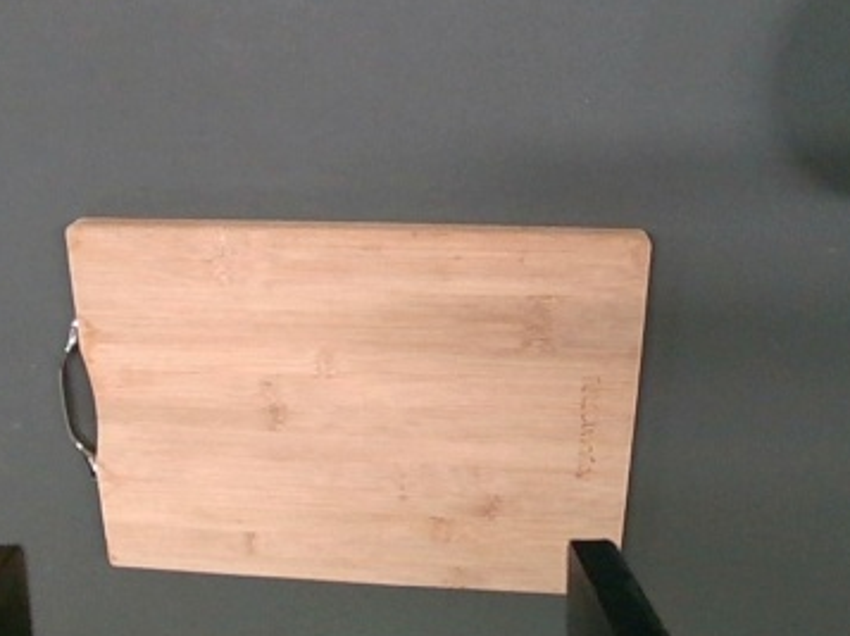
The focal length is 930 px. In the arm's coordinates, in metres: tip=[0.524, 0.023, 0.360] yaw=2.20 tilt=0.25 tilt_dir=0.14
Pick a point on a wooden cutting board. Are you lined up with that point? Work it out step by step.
Wooden cutting board: pixel (365, 403)
Going straight down, the gripper lands at: (418, 162)
Gap right in the image: about -0.031 m
Gap up in the image: about -0.144 m
Image right, in the arm's axes = (cos(yaw), sin(yaw)) = (cos(2.20), sin(2.20)) = (-0.589, 0.808)
Image up, in the arm's axes = (-sin(yaw), cos(yaw)) = (-0.808, -0.589)
Move = gap right * image right + gap up * image up = -0.031 * (-0.589, 0.808) + (-0.144) * (-0.808, -0.589) = (0.135, 0.060) m
New position = tip + move = (0.524, 0.023) + (0.135, 0.060) = (0.659, 0.083) m
Length of the move = sqrt(0.135^2 + 0.060^2) = 0.148 m
Lined up (within 0.02 m)? 0.148 >= 0.02, so no
